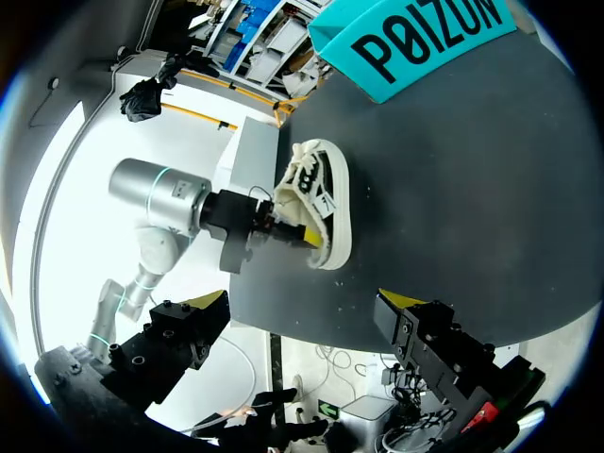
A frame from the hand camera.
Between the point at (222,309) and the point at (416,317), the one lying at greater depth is the point at (222,309).
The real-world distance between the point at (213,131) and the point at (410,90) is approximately 79.9 inches.
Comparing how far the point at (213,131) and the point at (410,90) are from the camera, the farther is the point at (213,131).
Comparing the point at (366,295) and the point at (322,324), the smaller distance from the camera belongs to the point at (366,295).
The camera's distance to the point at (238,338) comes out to 59.8 inches.
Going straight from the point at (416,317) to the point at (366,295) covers 8.5 inches.
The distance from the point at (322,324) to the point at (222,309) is 10.7 inches.
